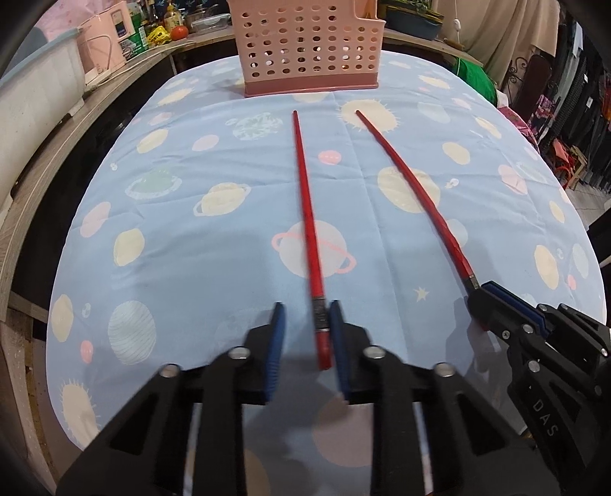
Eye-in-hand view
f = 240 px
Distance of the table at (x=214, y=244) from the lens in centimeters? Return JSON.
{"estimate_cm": 14.9}
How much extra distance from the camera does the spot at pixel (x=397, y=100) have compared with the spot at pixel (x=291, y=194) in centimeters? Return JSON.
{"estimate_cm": 7.1}
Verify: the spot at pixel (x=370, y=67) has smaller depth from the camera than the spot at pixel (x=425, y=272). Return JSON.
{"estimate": false}
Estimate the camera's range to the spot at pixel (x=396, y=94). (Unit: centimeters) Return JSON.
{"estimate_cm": 24.8}
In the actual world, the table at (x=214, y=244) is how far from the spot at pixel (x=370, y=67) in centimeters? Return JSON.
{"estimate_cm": 29.6}
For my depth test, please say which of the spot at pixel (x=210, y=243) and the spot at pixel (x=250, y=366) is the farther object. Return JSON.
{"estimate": "spot at pixel (x=210, y=243)"}
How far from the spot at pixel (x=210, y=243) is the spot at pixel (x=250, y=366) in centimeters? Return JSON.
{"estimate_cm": 10.0}
